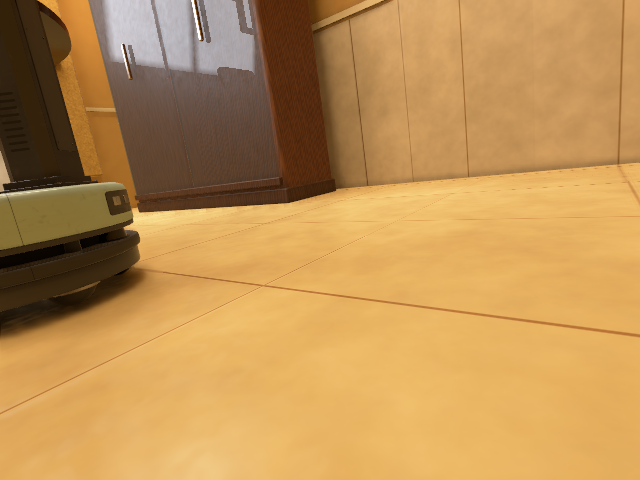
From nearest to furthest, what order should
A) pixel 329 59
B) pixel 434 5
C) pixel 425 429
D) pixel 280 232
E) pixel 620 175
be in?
1. pixel 425 429
2. pixel 280 232
3. pixel 620 175
4. pixel 434 5
5. pixel 329 59

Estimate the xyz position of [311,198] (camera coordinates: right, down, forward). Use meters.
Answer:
(-0.047, -0.227, 1.956)

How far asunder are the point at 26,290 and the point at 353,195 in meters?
1.429

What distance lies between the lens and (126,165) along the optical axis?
3.669 metres

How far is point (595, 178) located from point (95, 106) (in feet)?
12.991

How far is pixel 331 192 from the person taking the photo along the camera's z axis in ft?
7.073

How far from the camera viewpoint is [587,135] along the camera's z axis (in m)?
1.533

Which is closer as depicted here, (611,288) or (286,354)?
(286,354)

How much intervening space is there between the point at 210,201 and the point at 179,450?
2.130 m

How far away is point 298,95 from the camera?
1921 mm

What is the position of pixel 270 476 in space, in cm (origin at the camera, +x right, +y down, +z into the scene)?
(-3.0, 14.2, 21.4)

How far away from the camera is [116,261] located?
0.653m

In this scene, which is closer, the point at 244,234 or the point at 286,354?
the point at 286,354

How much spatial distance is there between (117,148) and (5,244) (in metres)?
3.598

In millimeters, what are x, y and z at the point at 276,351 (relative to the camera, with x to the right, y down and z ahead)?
(-44, 113, 361)

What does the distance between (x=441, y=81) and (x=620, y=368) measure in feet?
6.058

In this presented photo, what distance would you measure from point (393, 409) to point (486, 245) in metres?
0.448

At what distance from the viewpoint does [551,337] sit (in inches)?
12.44

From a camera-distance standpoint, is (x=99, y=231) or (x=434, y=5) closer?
(x=99, y=231)

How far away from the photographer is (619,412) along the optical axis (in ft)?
0.736

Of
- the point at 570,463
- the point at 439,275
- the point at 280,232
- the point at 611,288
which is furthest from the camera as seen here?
the point at 280,232

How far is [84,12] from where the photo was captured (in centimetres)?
334.8

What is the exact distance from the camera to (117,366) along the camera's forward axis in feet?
1.239
